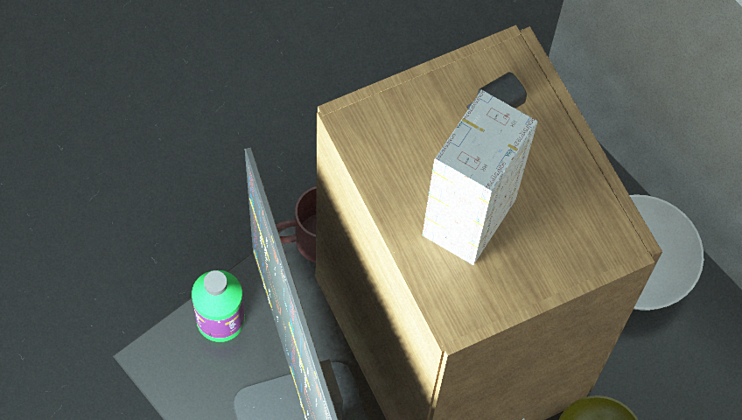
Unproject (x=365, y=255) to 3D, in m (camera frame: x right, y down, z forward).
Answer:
(-0.007, 0.054, 1.951)

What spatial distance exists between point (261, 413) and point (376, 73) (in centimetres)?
136.6

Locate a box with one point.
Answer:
(478,176)

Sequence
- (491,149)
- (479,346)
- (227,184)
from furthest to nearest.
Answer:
(227,184) > (479,346) > (491,149)

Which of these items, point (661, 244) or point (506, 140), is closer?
point (506, 140)

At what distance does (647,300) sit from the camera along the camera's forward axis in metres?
2.335

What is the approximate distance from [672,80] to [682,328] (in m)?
0.351

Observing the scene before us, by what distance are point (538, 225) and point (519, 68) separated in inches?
7.68

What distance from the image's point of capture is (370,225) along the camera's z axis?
6.083 ft

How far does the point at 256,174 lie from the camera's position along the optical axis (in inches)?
76.62

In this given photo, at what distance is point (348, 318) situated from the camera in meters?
2.228

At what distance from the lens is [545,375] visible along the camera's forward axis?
2.053 metres

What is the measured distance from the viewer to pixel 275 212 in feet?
11.015

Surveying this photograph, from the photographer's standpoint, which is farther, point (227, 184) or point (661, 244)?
point (227, 184)

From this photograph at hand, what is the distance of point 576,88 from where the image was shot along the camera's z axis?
2632mm

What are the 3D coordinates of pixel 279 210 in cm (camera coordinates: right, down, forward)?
(-18.4, 0.1, 335.9)

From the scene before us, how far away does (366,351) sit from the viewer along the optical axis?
7.224 feet

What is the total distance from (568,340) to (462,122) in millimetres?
400
